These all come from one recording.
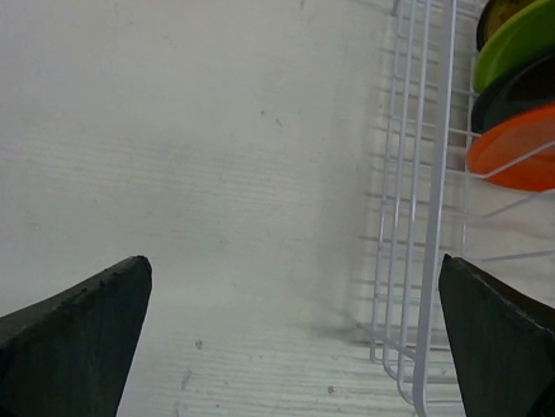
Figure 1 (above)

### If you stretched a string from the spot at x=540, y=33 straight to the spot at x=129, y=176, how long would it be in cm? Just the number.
26.0

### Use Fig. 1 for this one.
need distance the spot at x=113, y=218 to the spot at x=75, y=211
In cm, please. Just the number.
2.2

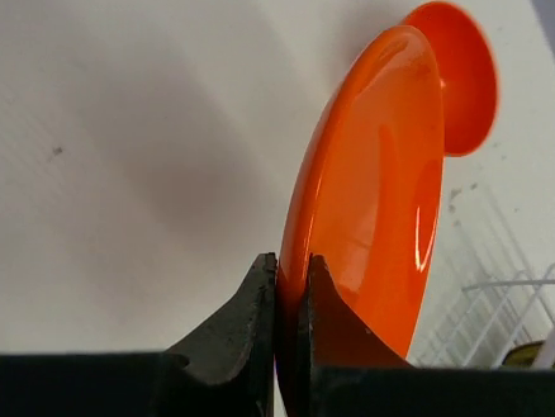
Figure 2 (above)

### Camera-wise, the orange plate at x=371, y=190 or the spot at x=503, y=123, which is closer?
orange plate at x=371, y=190

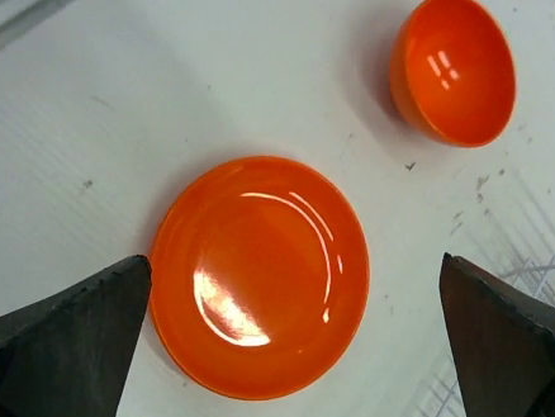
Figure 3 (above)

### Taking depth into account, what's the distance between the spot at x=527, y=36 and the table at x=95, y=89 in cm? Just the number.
40.4

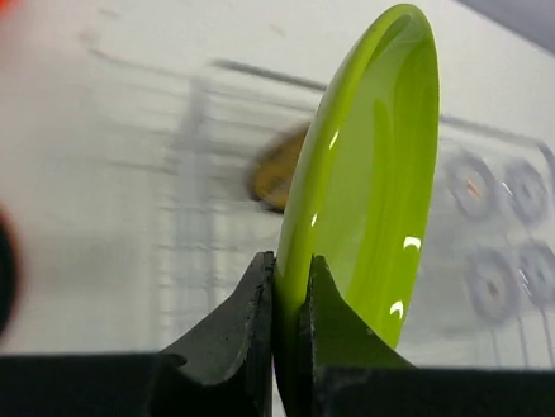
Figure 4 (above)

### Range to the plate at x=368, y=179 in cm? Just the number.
21.3

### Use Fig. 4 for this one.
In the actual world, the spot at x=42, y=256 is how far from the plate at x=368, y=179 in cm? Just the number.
23.5

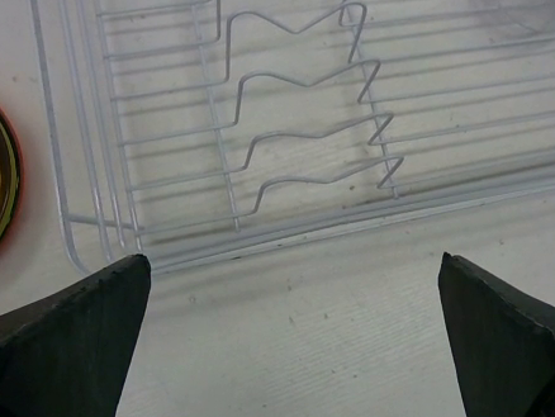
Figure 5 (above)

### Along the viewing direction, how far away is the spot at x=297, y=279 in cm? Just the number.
34.4

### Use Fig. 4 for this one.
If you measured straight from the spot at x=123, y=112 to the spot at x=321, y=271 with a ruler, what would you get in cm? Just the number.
31.4

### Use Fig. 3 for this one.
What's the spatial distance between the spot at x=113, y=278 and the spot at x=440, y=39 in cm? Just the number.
32.6

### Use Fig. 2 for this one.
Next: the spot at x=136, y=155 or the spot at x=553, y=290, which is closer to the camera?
spot at x=136, y=155

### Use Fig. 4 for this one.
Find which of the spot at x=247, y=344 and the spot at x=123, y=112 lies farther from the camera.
spot at x=123, y=112

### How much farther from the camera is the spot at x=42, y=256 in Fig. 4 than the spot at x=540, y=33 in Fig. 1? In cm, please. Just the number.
6.4

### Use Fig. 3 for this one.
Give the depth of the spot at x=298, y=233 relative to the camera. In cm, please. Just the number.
33.5

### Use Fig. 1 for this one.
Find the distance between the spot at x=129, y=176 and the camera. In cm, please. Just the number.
31.2

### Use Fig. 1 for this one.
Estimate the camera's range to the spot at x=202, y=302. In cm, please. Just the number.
31.4

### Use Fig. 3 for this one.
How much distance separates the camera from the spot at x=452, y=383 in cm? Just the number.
39.6

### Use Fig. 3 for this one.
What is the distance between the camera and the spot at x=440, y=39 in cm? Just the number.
36.6

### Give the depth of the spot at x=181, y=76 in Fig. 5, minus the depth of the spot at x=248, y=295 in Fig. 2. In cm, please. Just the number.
24.6

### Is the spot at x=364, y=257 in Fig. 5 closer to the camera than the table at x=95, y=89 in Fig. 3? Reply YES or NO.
NO.

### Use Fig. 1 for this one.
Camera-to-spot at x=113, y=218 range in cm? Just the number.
30.8

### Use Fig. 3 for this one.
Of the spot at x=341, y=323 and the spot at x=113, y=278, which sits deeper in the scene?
spot at x=341, y=323

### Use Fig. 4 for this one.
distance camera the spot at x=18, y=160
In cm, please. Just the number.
34.5

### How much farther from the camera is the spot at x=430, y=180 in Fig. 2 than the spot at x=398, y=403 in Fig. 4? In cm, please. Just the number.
19.2

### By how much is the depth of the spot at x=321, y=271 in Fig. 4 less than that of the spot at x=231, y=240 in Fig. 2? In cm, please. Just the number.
20.3

